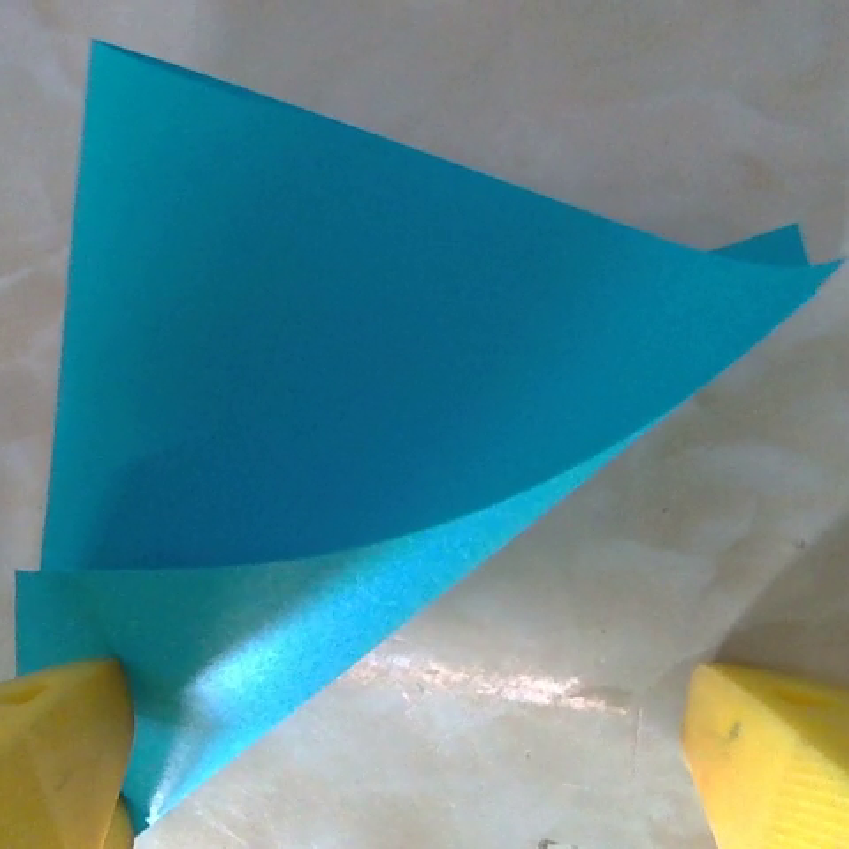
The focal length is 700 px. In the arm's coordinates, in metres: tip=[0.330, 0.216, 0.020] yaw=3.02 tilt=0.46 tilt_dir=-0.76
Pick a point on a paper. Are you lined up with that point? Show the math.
Paper: pixel (359, 391)
Spot straight below the gripper: (443, 654)
Gap right in the image ~ -0.011 m
Gap up in the image ~ 0.039 m
Image right, in the arm's axes = (cos(yaw), sin(yaw)) = (cos(3.02), sin(3.02)) = (-0.993, 0.121)
Image up, in the arm's axes = (-sin(yaw), cos(yaw)) = (-0.121, -0.993)
Move = gap right * image right + gap up * image up = -0.011 * (-0.993, 0.121) + 0.039 * (-0.121, -0.993) = (0.006, -0.040) m
Goal = tip + move = (0.330, 0.216) + (0.006, -0.040) = (0.336, 0.176) m
Distance to move = sqrt(0.006**2 + (-0.040)**2) = 0.040 m
Lined up (within 0.02 m)? 0.040 >= 0.02, so no
